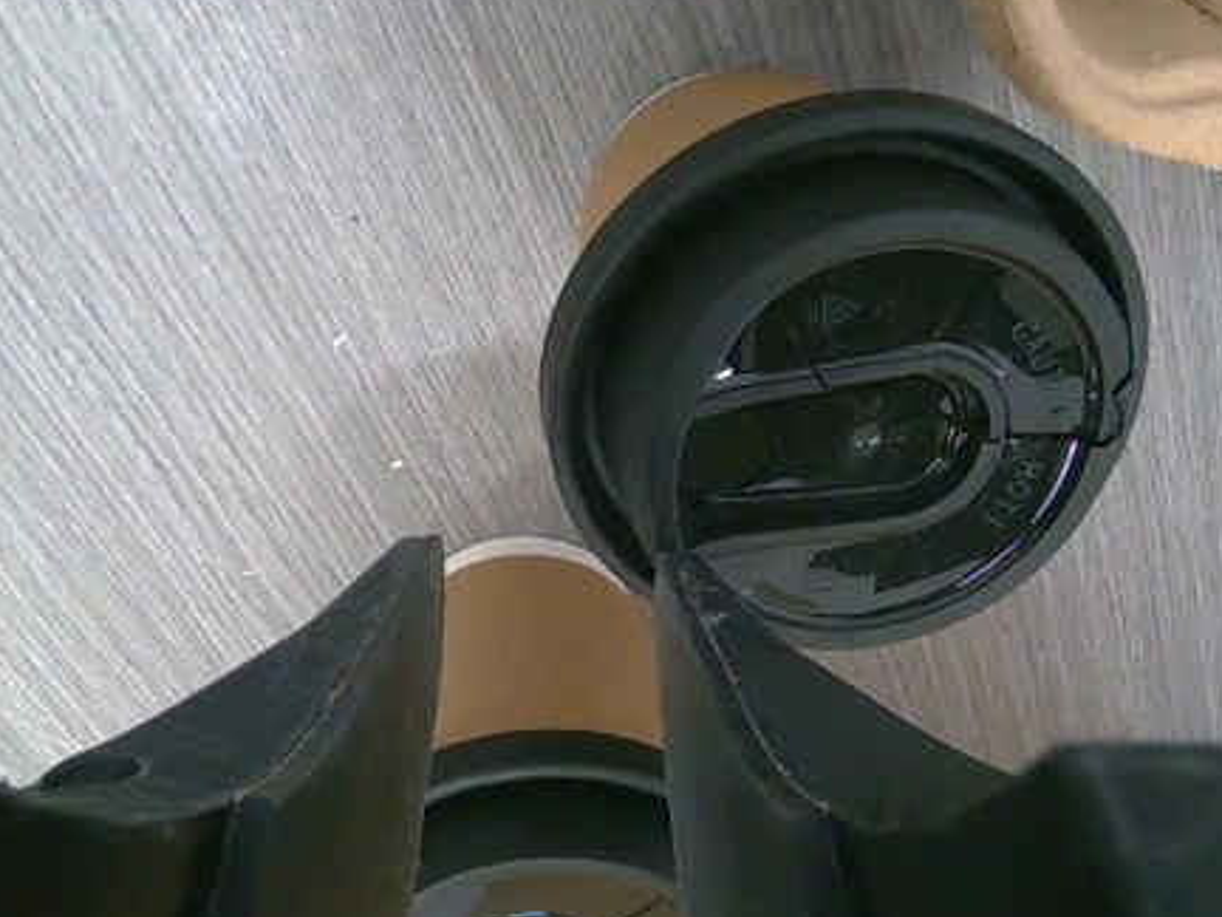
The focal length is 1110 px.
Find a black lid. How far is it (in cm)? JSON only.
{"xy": [847, 352], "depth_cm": 14.6}
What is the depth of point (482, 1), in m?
0.217
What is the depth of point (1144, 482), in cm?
28.7
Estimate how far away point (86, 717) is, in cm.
29.9
